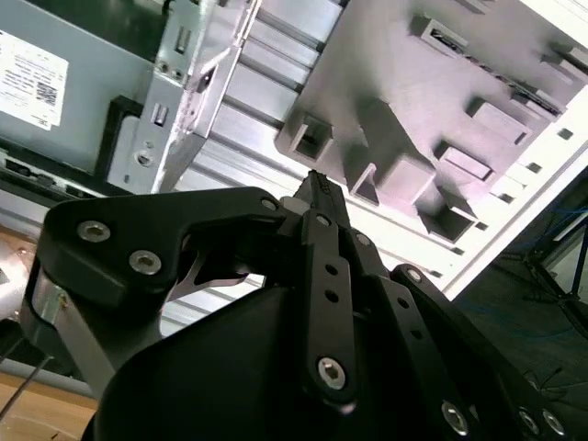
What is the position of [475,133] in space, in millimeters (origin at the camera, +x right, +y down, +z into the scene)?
(172, -79, 341)

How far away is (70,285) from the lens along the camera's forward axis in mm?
74

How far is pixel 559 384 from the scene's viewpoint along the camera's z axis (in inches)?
71.36

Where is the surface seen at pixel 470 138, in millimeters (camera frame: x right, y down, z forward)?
(169, -75, 344)

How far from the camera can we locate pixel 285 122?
1.149 ft

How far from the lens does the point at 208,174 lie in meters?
0.38

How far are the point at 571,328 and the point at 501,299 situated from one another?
408mm

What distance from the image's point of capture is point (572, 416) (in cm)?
194.7

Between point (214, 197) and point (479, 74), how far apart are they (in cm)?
30.1

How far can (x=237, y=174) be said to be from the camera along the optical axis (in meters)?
0.38

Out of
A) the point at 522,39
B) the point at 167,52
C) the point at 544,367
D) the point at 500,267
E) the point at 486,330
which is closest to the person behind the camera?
the point at 167,52

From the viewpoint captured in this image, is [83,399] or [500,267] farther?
[500,267]

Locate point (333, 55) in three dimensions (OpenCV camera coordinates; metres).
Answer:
(0.035, -0.139, 0.312)

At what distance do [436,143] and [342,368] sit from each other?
1.060ft

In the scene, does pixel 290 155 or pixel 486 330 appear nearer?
pixel 290 155

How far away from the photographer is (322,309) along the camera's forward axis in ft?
0.26

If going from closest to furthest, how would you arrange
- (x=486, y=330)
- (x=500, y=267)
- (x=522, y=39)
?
1. (x=522, y=39)
2. (x=500, y=267)
3. (x=486, y=330)

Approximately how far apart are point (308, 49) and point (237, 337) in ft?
0.98

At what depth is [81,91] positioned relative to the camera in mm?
189

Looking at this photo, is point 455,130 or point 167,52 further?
point 455,130

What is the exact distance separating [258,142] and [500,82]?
225 millimetres

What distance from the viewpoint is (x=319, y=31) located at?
12.12 inches

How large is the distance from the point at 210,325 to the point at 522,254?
4.963ft
